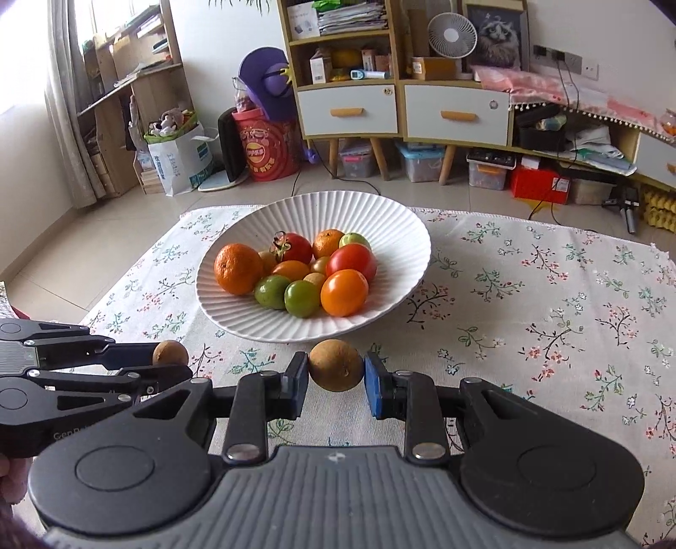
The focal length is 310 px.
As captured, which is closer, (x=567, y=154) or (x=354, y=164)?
(x=567, y=154)

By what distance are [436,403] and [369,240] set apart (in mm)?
240

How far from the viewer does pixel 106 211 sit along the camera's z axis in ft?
5.158

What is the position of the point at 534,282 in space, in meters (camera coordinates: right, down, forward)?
(0.192, -0.004, 0.261)

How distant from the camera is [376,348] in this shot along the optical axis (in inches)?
9.05

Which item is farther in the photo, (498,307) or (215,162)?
(215,162)

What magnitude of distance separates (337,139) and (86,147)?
5.733 ft

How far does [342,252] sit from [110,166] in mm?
2159

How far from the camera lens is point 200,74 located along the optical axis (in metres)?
1.272

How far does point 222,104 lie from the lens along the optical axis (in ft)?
4.495

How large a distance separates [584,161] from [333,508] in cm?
121.5

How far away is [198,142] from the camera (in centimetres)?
135.9

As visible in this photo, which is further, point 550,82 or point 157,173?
point 157,173

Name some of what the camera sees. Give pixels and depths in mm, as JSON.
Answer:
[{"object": "white ribbed plate", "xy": [397, 224], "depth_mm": 293}]

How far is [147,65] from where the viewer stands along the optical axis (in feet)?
3.620

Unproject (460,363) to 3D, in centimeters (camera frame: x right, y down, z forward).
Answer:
(9.2, 5.6, 21.3)

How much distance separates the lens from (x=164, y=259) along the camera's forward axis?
38.1 cm

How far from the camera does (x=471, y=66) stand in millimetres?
856
